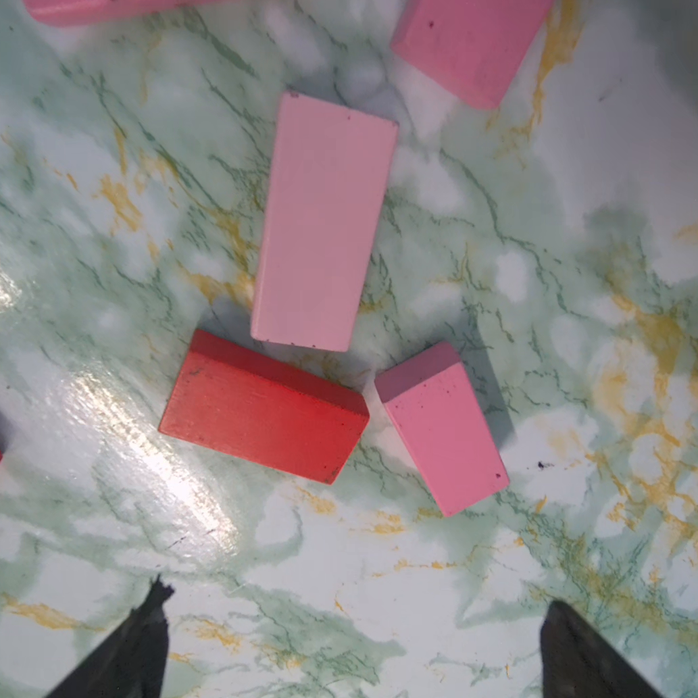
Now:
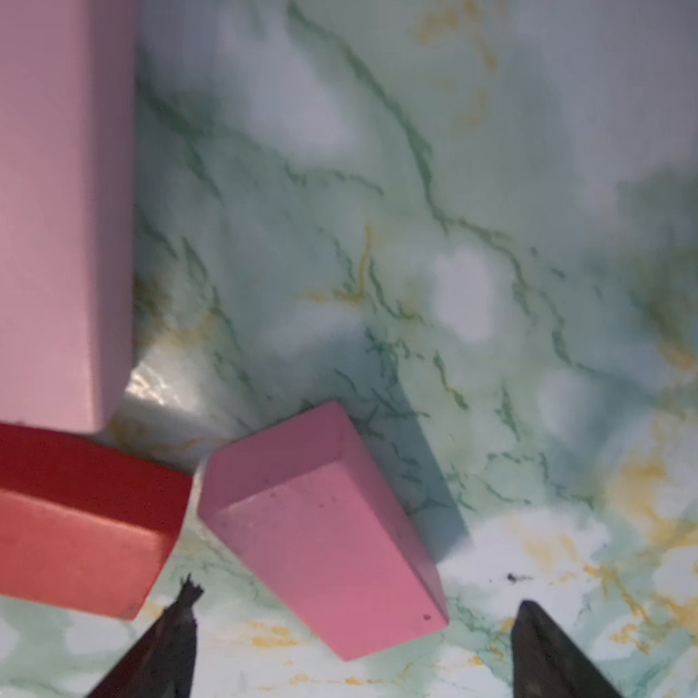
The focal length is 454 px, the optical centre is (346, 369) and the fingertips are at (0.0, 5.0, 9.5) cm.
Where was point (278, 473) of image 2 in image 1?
[425, 374]
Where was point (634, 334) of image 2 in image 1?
[599, 292]
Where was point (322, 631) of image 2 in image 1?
[437, 487]
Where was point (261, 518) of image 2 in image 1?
[415, 401]
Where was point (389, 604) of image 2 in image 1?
[477, 463]
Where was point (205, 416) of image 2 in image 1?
[373, 355]
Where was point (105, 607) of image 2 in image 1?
[317, 475]
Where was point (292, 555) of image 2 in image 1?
[429, 428]
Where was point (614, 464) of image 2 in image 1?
[596, 375]
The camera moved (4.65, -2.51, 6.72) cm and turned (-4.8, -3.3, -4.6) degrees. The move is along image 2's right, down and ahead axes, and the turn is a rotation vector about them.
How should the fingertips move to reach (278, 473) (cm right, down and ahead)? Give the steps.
Same point in image 1: (425, 374)
Lens distortion: small
With the camera's turn undone = (425, 374) rotated by (4.8, 3.3, 4.6) degrees = (453, 343)
Parallax in x = 453 - 278 = 175 px
Pixels from centre = 453 - 346 = 107 px
Depth = (focal length × move right - pixels from centre × move ahead) / parallax = (454 × 4.65 - 107 × 6.72) / 175 = (2111.1 - 719.04) / 175 = 1392.06 / 175 = 8.0 cm
Right of the camera = (x - centre x) × depth / focal length = (278 - 346) × 8.0 / 454 = -1.2 cm
Down from the camera = (y - centre y) × depth / focal length = (473 - 369) × 8.0 / 454 = 1.8 cm
Offset = (right, down, depth) - fingertips = (-1.2, 1.8, 8.0) - (0.0, 5.0, 9.5) = (-1.2, -3.2, -1.5) cm
Is that point where the fingertips would close? no
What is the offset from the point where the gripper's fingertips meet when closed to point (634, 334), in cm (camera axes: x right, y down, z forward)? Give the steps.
Same point in image 1: (599, 292)
Lens distortion: small, but non-square pixels can throw off triangulation
Depth ≈ 8.7 cm
Right of the camera = (x - centre x) × depth / focal length = (634 - 346) × 8.7 / 454 = 5.5 cm
Down from the camera = (y - centre y) × depth / focal length = (334 - 369) × 8.7 / 454 = -0.7 cm
Offset = (right, down, depth) - fingertips = (5.5, -0.7, 8.7) - (0.0, 5.0, 9.5) = (5.5, -5.7, -0.8) cm
Is that point where the fingertips would close? no
